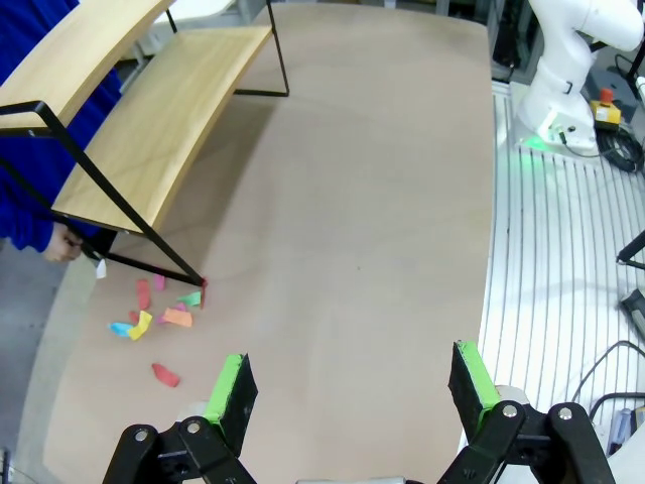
<question>Could you estimate how far point (x=347, y=316) is from the camera? I need it in cm.</question>
<answer>About 47.8 centimetres.</answer>
<question>What distance separates the shelf at (x=152, y=112) from the camera? I need it in cm.</question>
<answer>I'd say 46.0 centimetres.</answer>
<question>Please compute the straight-line distance between point (x=390, y=55) and point (x=589, y=386). I need it in cm.</question>
<answer>~77.6 centimetres</answer>
